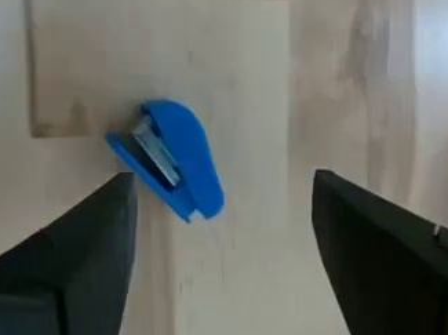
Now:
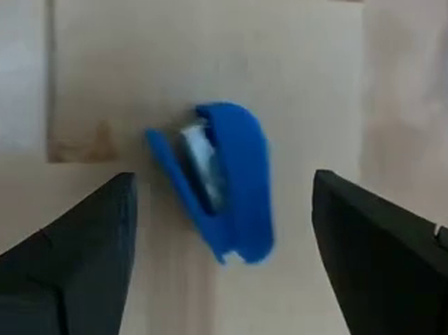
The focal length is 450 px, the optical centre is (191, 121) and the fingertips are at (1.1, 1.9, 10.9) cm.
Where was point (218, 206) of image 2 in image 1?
[175, 182]
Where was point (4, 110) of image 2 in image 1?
out of view
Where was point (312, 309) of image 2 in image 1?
[256, 250]
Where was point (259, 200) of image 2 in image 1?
[207, 172]
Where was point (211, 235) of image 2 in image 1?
[173, 203]
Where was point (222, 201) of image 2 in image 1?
[178, 179]
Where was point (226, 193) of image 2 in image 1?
[180, 172]
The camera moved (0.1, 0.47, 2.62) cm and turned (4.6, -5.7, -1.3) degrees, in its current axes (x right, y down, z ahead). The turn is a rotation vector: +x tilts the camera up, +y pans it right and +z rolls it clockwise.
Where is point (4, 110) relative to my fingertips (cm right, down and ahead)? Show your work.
Match in image 1: out of view, so can't triangulate
Depth ≈ 10.7 cm
Right of the camera = (x − centre x) × depth / focal length = (4 − 191) × 10.7 / 450 = -4.4 cm
Down from the camera = (y − centre y) × depth / focal length = (110 − 121) × 10.7 / 450 = -0.3 cm
Offset = (right, down, depth) − fingertips = (-4.4, -0.3, 10.7) − (1.1, 1.9, 10.9) = (-5.5, -2.2, -0.2) cm
Between the fingers? no
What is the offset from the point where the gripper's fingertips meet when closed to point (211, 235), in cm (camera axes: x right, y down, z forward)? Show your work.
Match in image 1: (173, 203)
Lens distortion: small
With the camera's turn undone = (173, 203) rotated by (-4.6, 5.7, 1.3) degrees = (216, 241)
Shift in y = 241 − 235 = 6 px, too small to triangulate
Depth ≈ 11.0 cm
Right of the camera = (x − centre x) × depth / focal length = (211 − 191) × 11.0 / 450 = 0.5 cm
Down from the camera = (y − centre y) × depth / focal length = (235 − 121) × 11.0 / 450 = 2.8 cm
Offset = (right, down, depth) − fingertips = (0.5, 2.8, 11.0) − (1.1, 1.9, 10.9) = (-0.6, 0.9, 0.1) cm
Between the fingers? yes
